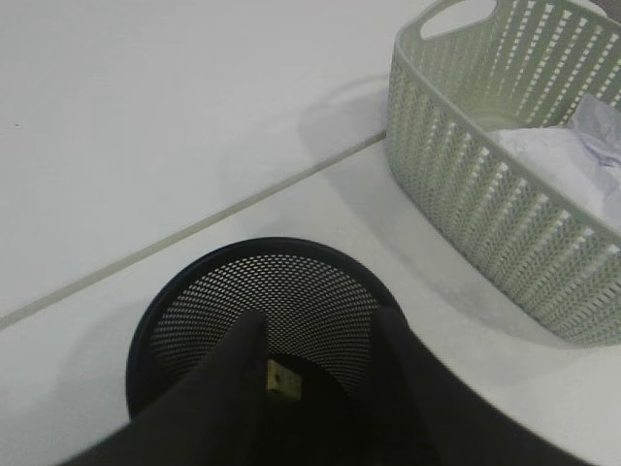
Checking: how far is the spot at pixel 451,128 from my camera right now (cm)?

~23.9 cm.

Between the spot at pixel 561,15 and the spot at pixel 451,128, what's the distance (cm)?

~15.5 cm.

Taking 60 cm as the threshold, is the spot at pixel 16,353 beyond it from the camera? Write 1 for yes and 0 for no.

0

